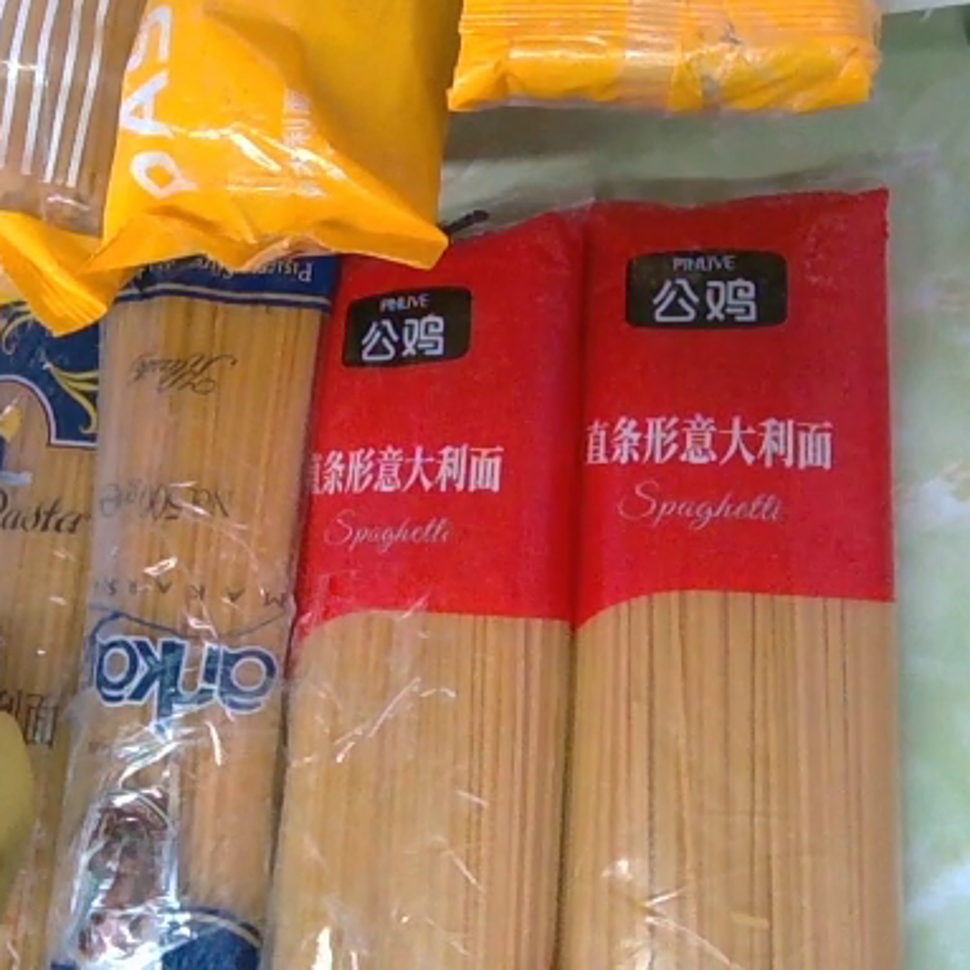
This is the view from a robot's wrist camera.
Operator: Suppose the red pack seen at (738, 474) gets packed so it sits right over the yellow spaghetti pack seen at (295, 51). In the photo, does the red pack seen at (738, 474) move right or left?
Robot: left
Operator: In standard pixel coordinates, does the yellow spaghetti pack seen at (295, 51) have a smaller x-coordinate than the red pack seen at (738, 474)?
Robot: yes
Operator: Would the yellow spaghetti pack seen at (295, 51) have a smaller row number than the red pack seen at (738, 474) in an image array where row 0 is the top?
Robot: yes
